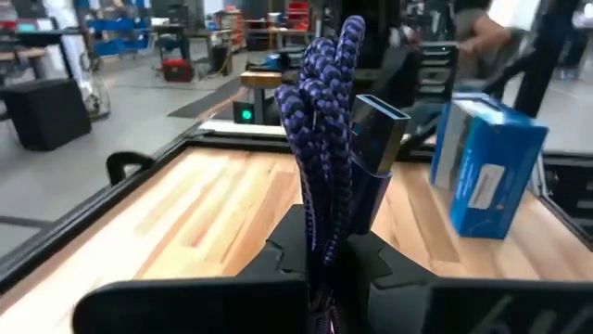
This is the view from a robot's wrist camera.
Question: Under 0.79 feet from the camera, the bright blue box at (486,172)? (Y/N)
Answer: N.

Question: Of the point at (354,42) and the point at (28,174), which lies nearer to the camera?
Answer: The point at (354,42).

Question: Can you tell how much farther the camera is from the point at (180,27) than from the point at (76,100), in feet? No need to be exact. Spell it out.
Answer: Seven feet.

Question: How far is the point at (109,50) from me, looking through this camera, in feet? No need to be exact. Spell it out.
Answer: Sixteen feet.

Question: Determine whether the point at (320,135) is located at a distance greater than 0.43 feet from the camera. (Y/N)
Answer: N.

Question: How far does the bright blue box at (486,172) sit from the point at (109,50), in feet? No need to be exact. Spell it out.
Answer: Twenty feet.

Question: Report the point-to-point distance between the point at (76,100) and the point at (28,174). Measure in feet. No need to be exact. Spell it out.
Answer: Three feet.

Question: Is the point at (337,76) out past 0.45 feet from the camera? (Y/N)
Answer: N.

